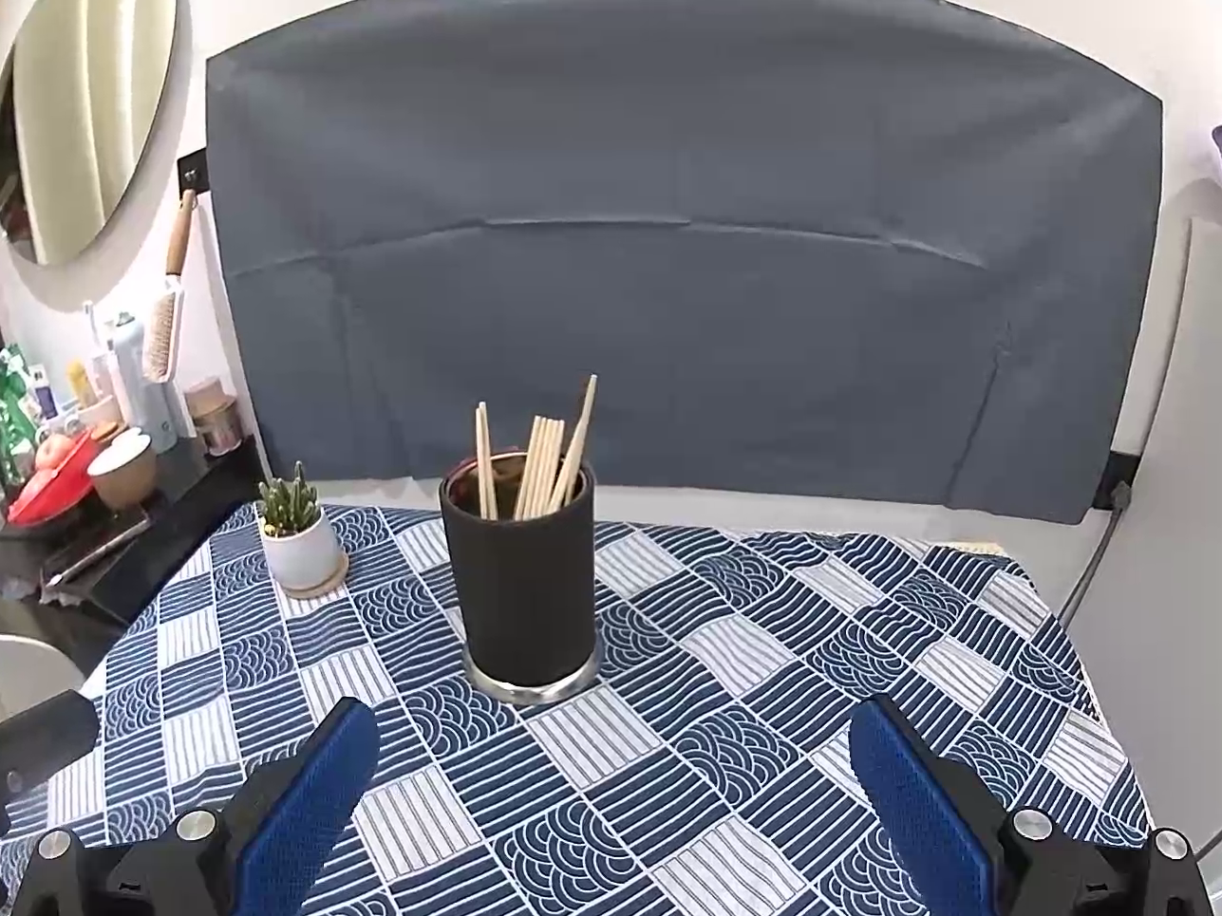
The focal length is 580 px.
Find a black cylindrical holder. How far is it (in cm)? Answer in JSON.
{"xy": [520, 572], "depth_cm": 37.6}
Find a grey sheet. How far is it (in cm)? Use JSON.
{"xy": [842, 230], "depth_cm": 49.4}
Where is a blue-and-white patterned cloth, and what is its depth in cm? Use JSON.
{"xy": [562, 911], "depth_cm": 29.9}
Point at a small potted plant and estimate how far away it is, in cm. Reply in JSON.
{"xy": [304, 555], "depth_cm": 51.3}
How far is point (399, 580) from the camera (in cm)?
56.3
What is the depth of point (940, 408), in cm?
58.3
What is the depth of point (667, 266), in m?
0.542
